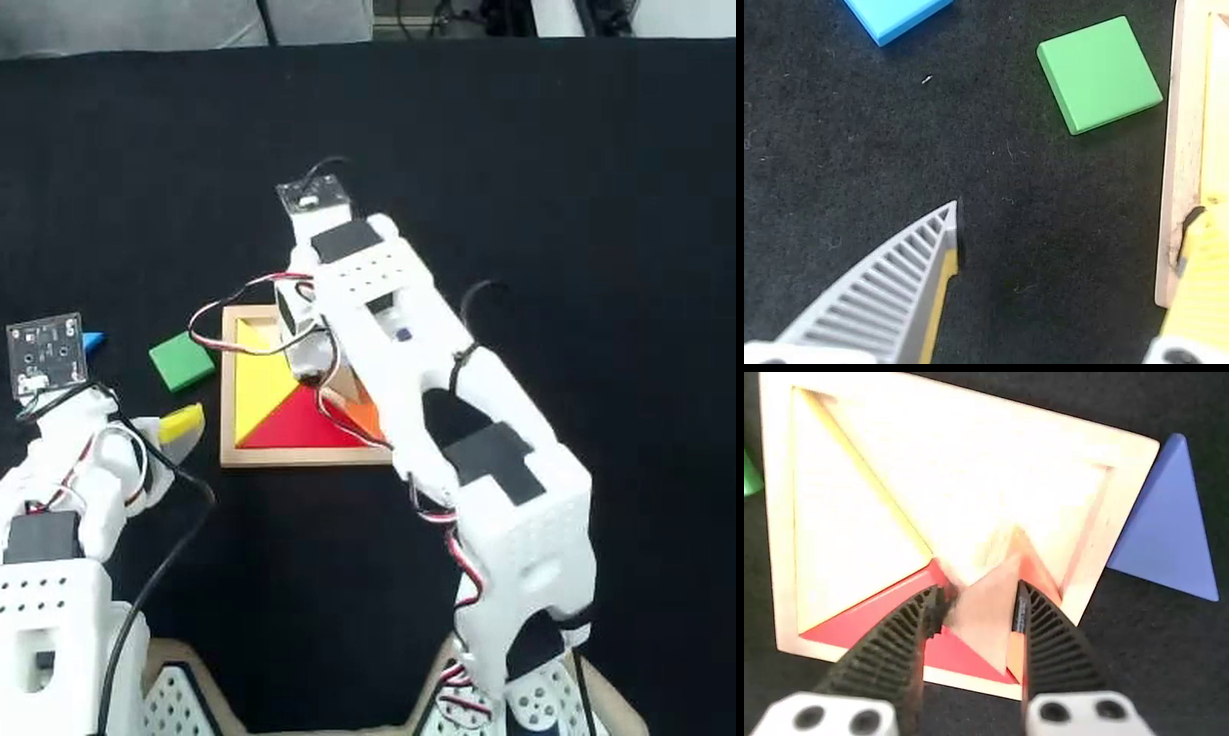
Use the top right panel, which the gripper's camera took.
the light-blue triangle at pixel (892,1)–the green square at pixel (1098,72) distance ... 0.078 metres
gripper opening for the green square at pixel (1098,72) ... 0.035 metres
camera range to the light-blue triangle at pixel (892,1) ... 0.159 metres
